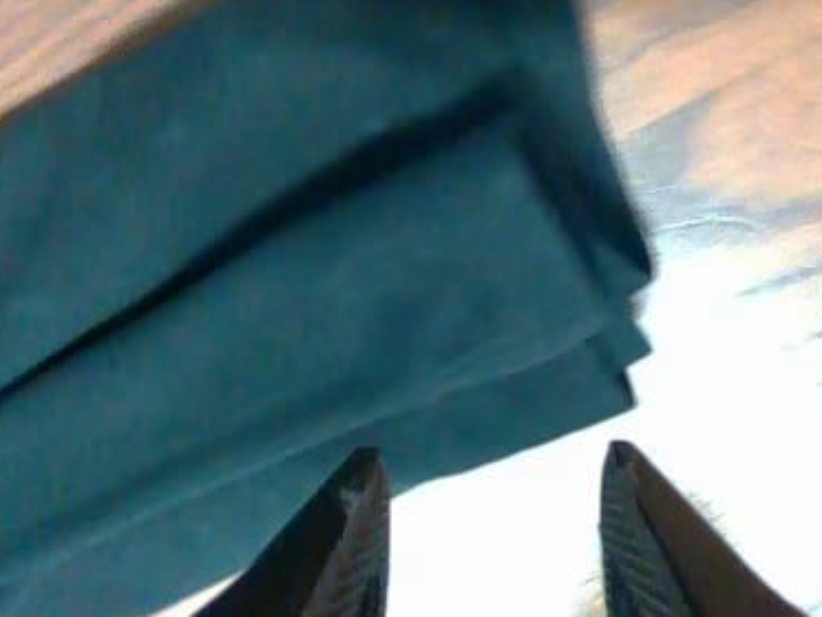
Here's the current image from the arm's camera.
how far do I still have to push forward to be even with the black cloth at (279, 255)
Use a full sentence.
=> Depth-wise, along the approach, the black cloth at (279, 255) lies in front of the fingers by 9.8 centimeters.
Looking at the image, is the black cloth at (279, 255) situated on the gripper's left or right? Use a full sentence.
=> Measured against the claw, the black cloth at (279, 255) lies left.
